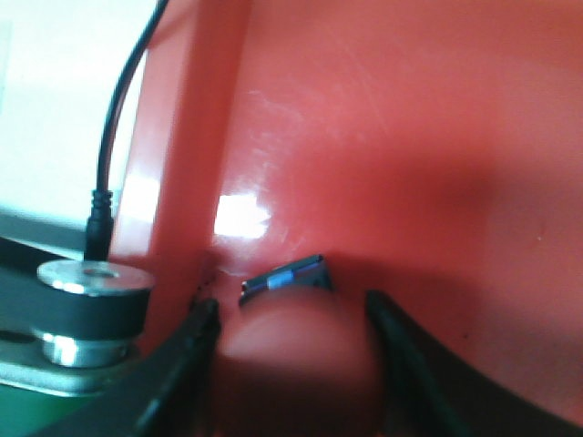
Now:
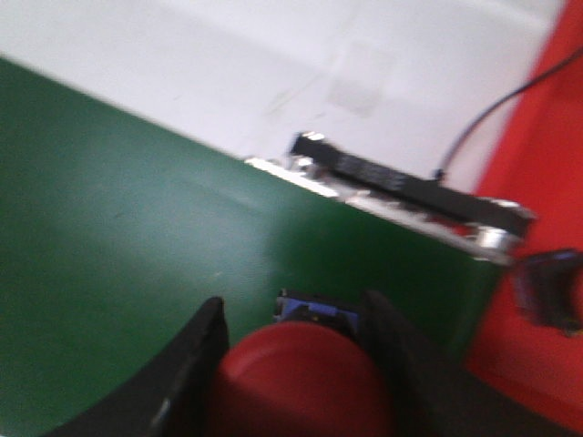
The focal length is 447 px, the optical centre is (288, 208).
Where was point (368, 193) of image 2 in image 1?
out of view
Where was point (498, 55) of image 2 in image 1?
out of view
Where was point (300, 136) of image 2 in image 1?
out of view
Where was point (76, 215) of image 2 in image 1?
out of view
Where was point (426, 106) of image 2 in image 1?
[81, 91]
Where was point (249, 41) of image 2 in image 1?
out of view
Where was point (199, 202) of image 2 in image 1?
out of view
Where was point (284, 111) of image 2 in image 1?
out of view
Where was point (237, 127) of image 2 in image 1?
out of view
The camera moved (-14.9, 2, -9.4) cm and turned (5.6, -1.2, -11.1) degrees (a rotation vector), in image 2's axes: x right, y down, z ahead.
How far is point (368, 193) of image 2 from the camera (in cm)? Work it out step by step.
Match in image 1: out of view, so can't triangulate
Estimated depth ≈ 20.2 cm
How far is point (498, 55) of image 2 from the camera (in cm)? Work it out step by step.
Match in image 1: out of view, so can't triangulate
Estimated depth ≈ 26.9 cm
